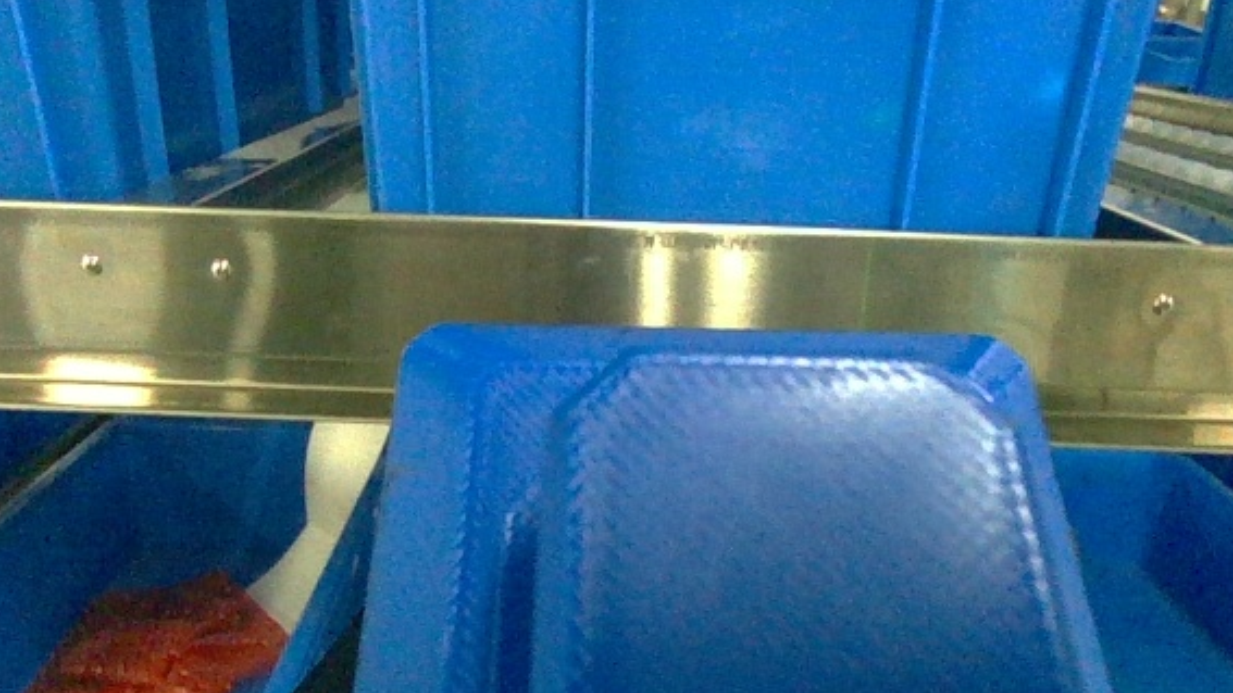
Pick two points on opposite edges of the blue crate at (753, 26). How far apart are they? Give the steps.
True size ~ 30.7 cm
Endpoints: (352, 15), (1141, 37)
Size in the image = sqrt((1141 - 352)**2 + (37 - 15)**2) = 789 px
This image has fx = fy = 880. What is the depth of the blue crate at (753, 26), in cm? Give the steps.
Depth = focal length * true size / size in the image = 880 * 30.7 / 789 = 34.2 cm
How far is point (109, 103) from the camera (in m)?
0.377
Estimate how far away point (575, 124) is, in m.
0.350
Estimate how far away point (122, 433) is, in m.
0.979
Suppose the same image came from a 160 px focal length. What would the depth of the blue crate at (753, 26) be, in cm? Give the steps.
Depth = focal length * true size / size in the image = 160 * 30.7 / 789 = 6.2 cm
